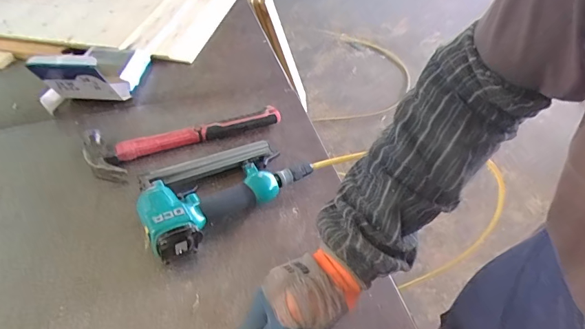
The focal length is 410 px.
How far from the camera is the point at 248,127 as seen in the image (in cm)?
73.3

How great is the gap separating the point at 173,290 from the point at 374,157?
0.979 ft

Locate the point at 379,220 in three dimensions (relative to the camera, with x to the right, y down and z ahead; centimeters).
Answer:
(8.9, 5.7, 41.9)

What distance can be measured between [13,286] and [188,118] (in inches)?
16.01

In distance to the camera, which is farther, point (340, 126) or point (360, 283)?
point (340, 126)

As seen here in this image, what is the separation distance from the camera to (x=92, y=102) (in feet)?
2.63

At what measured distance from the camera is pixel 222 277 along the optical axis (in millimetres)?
528

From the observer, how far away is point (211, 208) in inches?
23.04

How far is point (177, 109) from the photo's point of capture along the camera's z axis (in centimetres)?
79.4

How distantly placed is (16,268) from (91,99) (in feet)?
1.20

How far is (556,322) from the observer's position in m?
0.38

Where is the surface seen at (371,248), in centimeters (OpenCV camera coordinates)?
(7.9, 8.4, 40.9)

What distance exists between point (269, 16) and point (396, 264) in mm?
1609

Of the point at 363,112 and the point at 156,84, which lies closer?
the point at 156,84

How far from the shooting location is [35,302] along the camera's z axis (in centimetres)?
50.5

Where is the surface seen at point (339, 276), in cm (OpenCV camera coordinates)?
(4.9, 11.7, 42.9)

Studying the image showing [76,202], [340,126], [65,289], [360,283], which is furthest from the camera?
[340,126]

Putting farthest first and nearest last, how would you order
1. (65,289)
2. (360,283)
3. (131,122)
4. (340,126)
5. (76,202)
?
(340,126) > (131,122) > (76,202) > (65,289) > (360,283)

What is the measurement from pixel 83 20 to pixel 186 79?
404 mm

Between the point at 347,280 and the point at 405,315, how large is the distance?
0.466 feet

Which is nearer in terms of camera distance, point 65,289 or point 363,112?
point 65,289

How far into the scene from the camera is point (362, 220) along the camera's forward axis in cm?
42.2

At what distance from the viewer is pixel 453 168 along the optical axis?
398mm
